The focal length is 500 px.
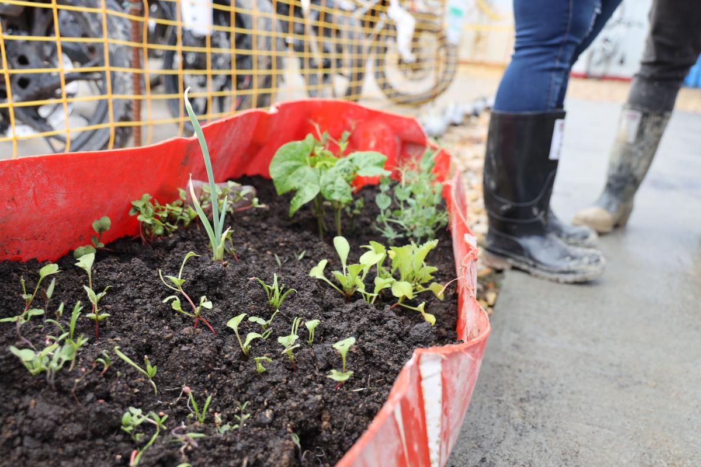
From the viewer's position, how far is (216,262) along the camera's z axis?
0.90 meters

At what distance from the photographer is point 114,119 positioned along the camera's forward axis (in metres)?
2.04

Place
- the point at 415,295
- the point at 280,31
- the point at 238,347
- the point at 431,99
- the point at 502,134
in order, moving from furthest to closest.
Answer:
the point at 431,99 > the point at 280,31 > the point at 502,134 > the point at 415,295 > the point at 238,347

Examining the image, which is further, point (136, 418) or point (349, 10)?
point (349, 10)

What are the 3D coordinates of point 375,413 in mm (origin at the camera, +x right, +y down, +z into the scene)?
(34, 242, 671)

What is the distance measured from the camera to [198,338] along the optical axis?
29.0 inches

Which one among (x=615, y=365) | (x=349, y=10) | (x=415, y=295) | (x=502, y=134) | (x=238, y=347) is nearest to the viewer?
(x=238, y=347)

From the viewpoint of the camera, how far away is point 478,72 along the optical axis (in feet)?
30.0

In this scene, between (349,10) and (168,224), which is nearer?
(168,224)

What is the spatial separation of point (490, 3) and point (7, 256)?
11.6 metres

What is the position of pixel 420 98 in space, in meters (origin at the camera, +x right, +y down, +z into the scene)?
(0.65, -1.25, 4.63)

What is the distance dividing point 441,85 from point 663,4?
10.4 ft

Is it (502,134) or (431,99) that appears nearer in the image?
(502,134)

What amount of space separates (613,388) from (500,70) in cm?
927

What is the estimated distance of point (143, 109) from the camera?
3.23 metres

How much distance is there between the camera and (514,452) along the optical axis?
0.94m

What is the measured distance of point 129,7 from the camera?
1.96 metres

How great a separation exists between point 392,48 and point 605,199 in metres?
3.16

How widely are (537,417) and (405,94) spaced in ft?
13.3

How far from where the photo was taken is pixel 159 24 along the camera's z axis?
10.1 feet

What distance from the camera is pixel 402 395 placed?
516 mm

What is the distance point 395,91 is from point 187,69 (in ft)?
7.66

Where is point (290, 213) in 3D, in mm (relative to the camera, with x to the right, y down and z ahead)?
(-143, -46, 1178)
